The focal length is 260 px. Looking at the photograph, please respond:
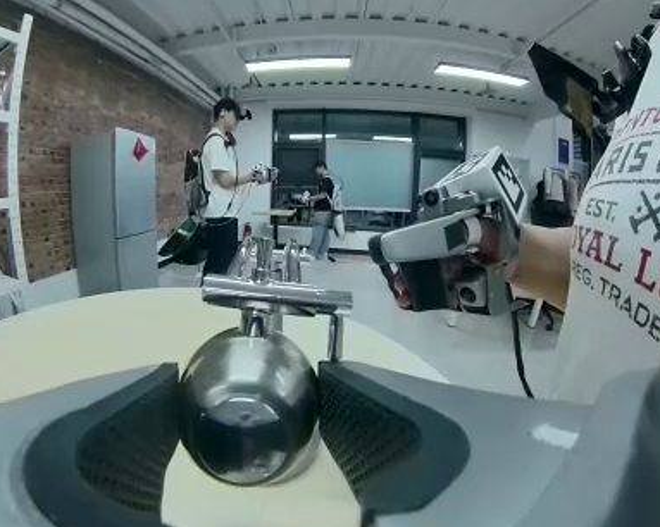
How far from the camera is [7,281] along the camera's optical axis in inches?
24.04

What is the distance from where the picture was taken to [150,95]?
2.115 m

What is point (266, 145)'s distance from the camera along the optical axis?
4.042m

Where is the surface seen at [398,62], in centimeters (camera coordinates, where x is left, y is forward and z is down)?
(-108.1, 299.9, -258.5)

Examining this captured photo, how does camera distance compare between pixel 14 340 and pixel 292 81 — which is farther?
pixel 292 81

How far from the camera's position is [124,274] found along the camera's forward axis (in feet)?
5.097

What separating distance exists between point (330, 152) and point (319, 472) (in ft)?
15.281

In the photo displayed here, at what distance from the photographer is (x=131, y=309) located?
0.525 m

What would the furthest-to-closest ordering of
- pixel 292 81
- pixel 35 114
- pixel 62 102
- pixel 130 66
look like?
pixel 292 81
pixel 130 66
pixel 62 102
pixel 35 114

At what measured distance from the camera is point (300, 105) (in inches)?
156.89

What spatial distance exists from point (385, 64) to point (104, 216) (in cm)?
380.6

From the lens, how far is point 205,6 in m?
1.492

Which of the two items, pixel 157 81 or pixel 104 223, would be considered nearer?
pixel 104 223

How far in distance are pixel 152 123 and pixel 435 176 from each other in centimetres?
454.3

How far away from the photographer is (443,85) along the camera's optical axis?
11.890 feet

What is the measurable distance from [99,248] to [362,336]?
1.975 meters

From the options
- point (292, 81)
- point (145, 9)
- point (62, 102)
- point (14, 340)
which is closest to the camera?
point (14, 340)

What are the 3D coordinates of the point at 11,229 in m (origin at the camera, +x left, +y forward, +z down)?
(1.409, 0.593, -0.123)

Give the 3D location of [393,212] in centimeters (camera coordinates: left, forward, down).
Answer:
(-115.4, 474.4, -88.6)

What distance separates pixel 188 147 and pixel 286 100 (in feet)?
6.241

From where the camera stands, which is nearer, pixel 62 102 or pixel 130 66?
pixel 62 102

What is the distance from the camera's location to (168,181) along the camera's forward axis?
276.0 cm

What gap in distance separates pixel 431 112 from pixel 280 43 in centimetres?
291.6
